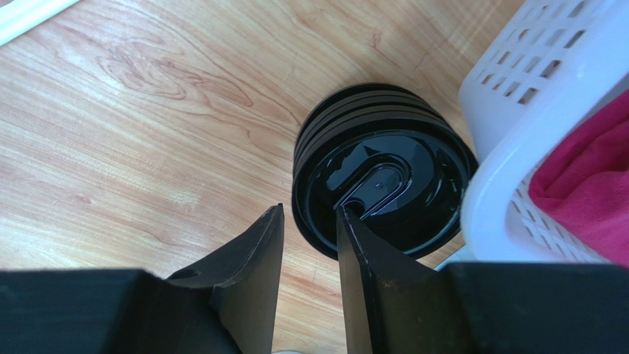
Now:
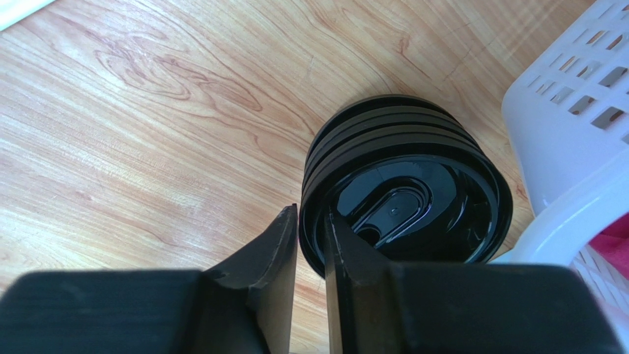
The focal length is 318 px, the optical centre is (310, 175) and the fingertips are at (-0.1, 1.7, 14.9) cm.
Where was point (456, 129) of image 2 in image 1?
[429, 109]
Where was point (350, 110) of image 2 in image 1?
[332, 98]
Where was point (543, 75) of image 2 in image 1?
[487, 68]
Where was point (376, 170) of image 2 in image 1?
[359, 149]
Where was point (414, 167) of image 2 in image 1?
[392, 144]
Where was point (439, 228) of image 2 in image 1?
[419, 202]
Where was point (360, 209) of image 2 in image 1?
[346, 184]
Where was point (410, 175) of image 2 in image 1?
[390, 152]
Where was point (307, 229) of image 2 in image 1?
[301, 209]
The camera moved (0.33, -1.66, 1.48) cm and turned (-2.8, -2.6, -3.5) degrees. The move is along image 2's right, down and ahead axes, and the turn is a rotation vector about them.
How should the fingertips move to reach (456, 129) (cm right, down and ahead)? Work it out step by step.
Same point in image 1: (429, 109)
Lens distortion: small
With the camera's turn undone = (429, 109) rotated by (2.8, 2.6, 3.5) degrees = (452, 99)
Disparity in y = 99 - 129 = -30 px
Pixels from centre = 99 - 175 = -76 px
Depth = (focal length * move down - pixels from centre * move ahead) / disparity = (318 * (-1.66) - (-76) * 1.48) / (-30) = (-527.88 - (-112.48)) / (-30) = -415.4 / (-30) = 13.8 cm
Right of the camera = (x - centre x) * depth / focal length = (456 - 310) * 13.8 / 318 = 6.3 cm
Down from the camera = (y - centre y) * depth / focal length = (129 - 175) * 13.8 / 318 = -2.0 cm
From the fingertips = (right, down, depth) - fingertips = (6.3, -2.0, 13.8) - (-0.1, 1.7, 14.9) = (6.4, -3.7, -1.1) cm
Between the fingers? no
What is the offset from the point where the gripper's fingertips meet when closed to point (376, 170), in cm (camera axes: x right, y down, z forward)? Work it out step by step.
Same point in image 1: (359, 149)
Lens distortion: small
With the camera's turn undone = (359, 149) rotated by (2.8, 2.6, 3.5) degrees = (376, 137)
Disparity in y = 137 - 170 = -33 px
Pixels from centre = 137 - 175 = -38 px
Depth = (focal length * move down - pixels from centre * move ahead) / disparity = (318 * (-1.66) - (-38) * 1.48) / (-33) = (-527.88 - (-56.24)) / (-33) = -471.64 / (-33) = 14.3 cm
Right of the camera = (x - centre x) * depth / focal length = (376 - 310) * 14.3 / 318 = 3.0 cm
Down from the camera = (y - centre y) * depth / focal length = (170 - 175) * 14.3 / 318 = -0.2 cm
From the fingertips = (right, down, depth) - fingertips = (3.0, -0.2, 14.3) - (-0.1, 1.7, 14.9) = (3.1, -1.9, -0.6) cm
Between the fingers? maybe
